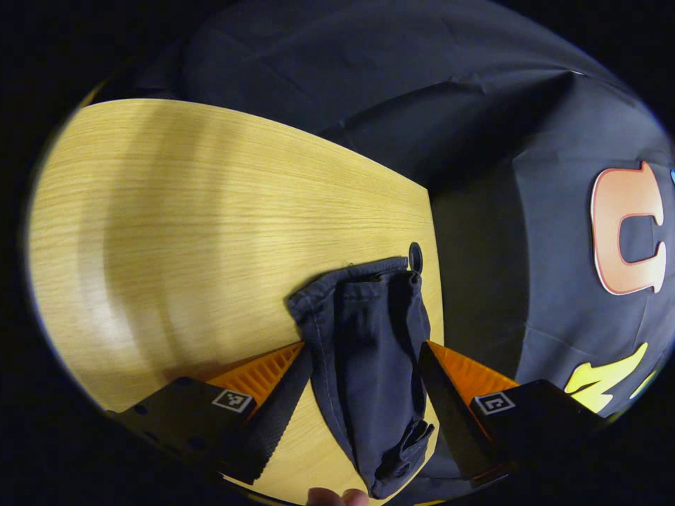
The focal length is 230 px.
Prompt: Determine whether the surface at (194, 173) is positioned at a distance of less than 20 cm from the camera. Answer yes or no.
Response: Yes

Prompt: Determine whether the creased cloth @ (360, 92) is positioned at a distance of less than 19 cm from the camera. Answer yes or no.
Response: No

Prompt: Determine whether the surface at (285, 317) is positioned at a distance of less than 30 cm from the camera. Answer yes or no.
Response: Yes

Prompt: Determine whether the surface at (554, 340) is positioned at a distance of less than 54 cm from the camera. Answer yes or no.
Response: Yes

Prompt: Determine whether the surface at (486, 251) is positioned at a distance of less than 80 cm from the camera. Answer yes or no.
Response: Yes

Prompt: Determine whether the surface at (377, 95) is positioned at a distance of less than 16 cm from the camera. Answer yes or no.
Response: No

